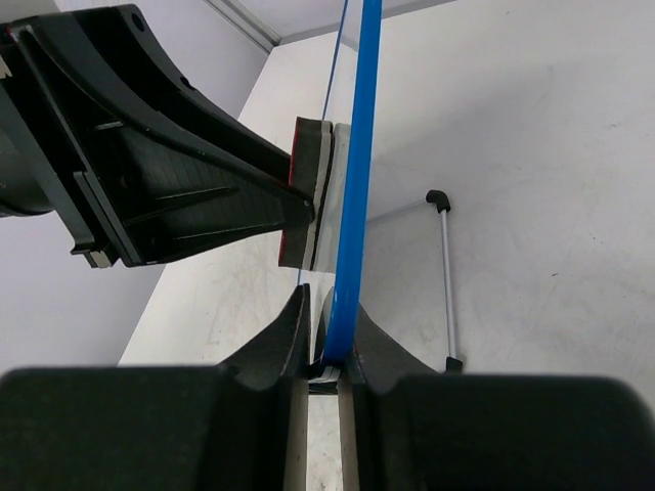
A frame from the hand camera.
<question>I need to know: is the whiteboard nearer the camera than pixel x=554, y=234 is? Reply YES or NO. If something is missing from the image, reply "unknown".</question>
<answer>YES</answer>
